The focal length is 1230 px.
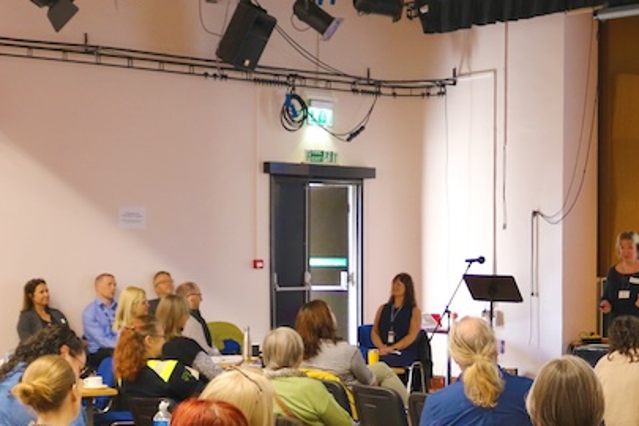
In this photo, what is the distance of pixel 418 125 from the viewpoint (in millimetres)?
13674

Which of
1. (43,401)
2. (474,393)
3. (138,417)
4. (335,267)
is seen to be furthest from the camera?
(335,267)

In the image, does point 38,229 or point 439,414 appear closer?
point 439,414

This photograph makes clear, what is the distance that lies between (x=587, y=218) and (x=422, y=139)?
2.21 metres

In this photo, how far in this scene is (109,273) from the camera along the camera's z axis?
1141 centimetres

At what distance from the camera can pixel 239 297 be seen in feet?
40.2

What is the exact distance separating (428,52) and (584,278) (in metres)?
3.12

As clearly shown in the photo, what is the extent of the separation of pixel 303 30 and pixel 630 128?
11.6 ft

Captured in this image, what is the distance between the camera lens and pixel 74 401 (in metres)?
4.02

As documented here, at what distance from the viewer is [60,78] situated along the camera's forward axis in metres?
11.2

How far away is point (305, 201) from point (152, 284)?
1951 millimetres

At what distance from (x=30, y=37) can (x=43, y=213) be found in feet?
4.90

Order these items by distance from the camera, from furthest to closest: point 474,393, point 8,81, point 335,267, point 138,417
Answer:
point 335,267, point 8,81, point 138,417, point 474,393

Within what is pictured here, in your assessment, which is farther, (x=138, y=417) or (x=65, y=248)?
(x=65, y=248)

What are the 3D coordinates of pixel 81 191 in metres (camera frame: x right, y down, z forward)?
(-2.06, -0.17, 11.32)

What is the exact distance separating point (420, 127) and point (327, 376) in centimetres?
762

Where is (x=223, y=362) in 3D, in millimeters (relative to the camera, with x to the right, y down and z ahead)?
(-653, 1025, 8567)

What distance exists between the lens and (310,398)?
18.2ft

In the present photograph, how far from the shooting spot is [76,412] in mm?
4048

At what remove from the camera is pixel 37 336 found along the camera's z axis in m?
5.44

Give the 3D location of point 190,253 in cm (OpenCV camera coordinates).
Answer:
(-120, 39, 1196)

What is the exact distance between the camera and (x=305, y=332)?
7.04 metres
